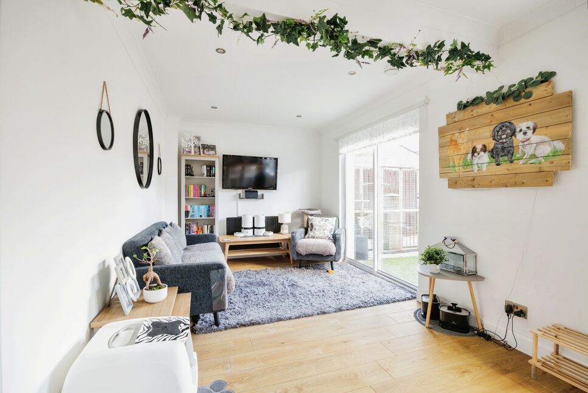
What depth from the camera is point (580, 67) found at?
1.82 m

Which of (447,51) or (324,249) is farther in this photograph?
(324,249)

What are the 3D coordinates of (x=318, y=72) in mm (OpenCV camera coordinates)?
(268, -1337, 3004)

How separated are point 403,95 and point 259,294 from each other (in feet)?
9.70

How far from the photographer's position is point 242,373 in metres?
1.89

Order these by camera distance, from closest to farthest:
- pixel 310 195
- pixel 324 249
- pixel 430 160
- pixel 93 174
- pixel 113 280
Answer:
pixel 93 174
pixel 113 280
pixel 430 160
pixel 324 249
pixel 310 195

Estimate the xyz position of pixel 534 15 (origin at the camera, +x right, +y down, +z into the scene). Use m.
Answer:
(1.75, -1.32, 2.04)

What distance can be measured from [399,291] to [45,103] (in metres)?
3.56

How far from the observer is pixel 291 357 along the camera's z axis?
208cm

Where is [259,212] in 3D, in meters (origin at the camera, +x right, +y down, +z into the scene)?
(-0.67, 0.31, 5.42)

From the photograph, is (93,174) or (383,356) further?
(383,356)

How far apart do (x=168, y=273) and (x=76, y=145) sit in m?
1.18

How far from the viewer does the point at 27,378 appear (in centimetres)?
102

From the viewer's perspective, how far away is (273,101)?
3984 millimetres

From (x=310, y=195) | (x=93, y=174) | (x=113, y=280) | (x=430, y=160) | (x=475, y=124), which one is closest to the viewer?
(x=93, y=174)

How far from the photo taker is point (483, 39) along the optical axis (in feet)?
7.27

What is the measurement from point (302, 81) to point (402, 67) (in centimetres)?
147

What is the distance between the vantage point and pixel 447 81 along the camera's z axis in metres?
2.77

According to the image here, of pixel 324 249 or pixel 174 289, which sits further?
pixel 324 249

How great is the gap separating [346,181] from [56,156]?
166 inches

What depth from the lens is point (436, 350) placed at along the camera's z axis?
2178mm

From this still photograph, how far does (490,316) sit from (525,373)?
54 cm

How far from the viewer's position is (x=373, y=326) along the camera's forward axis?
8.39 feet
